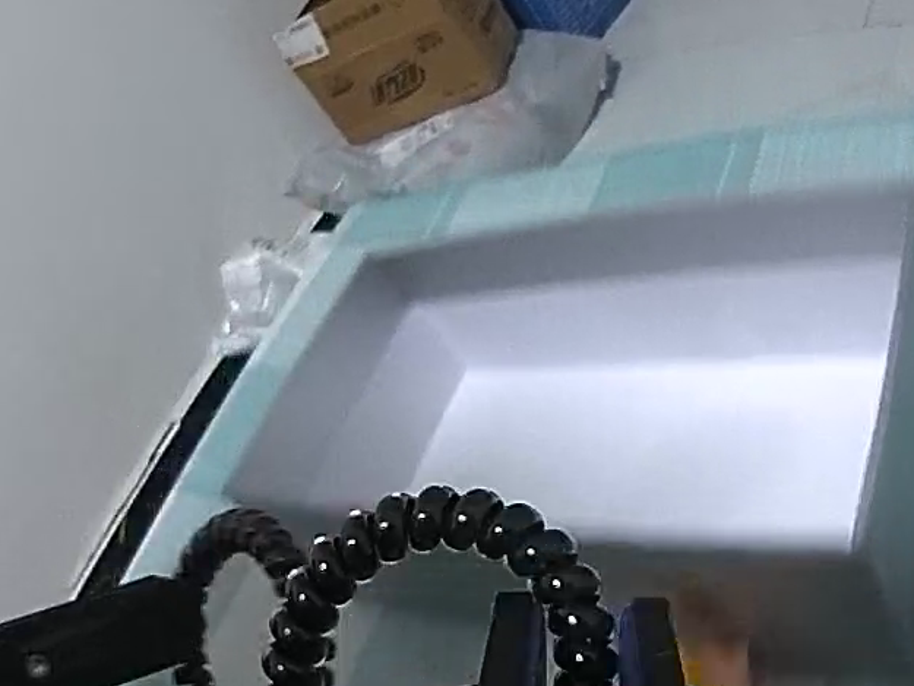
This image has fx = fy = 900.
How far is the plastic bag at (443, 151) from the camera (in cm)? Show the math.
True size ≈ 44.3 cm
Edges: (339, 211), (609, 57)
Size in the image = √((609 - 339)² + (211 - 57)²) = 311 px
Distance = focal length · true size / size in the image = 900 · 44.3 / 311 = 128.2 cm
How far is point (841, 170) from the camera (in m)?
0.30
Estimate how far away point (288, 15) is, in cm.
122.4
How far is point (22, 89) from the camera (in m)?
0.91
